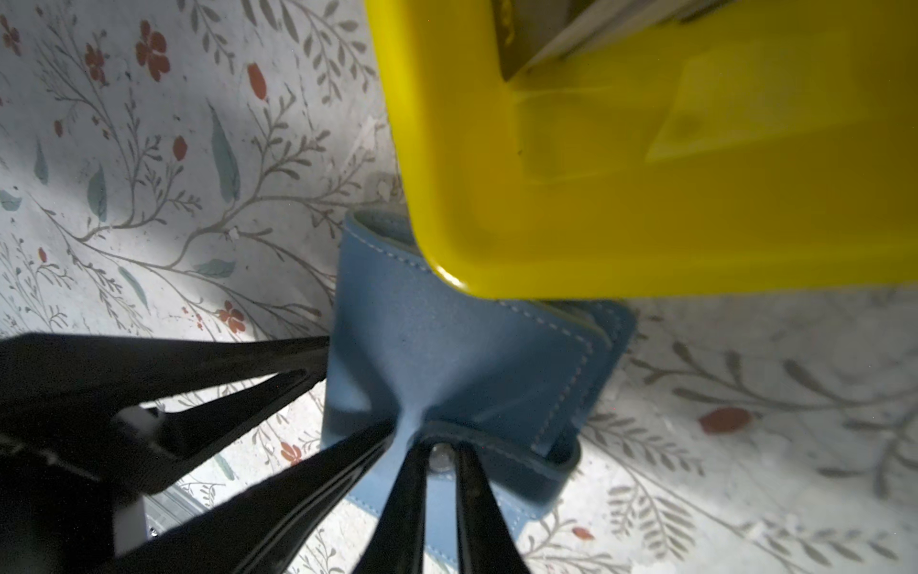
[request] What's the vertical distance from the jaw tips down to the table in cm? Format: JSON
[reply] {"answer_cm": 2}
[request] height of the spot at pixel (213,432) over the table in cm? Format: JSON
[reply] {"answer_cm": 4}
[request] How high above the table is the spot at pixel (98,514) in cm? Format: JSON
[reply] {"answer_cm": 7}
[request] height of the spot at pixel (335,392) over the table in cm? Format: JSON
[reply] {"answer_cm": 2}
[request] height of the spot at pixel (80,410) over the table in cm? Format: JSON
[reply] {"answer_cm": 6}
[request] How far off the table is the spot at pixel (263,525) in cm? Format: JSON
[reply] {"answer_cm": 6}
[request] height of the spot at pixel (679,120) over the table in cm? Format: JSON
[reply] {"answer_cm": 0}
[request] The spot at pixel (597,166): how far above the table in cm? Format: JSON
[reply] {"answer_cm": 0}
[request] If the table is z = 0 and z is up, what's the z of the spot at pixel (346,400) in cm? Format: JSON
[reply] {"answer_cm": 2}
